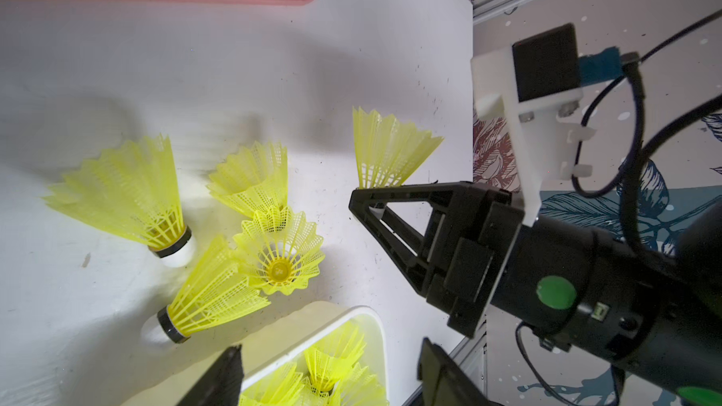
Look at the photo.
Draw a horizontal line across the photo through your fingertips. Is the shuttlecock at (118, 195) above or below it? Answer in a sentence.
The shuttlecock at (118, 195) appears above the fingertips in the photo.
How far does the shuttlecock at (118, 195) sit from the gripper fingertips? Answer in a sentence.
The shuttlecock at (118, 195) is 13.0 cm away.
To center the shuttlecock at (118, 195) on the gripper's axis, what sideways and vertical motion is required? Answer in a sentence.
The gripper should go 11.0 cm left and 3.0 cm up.
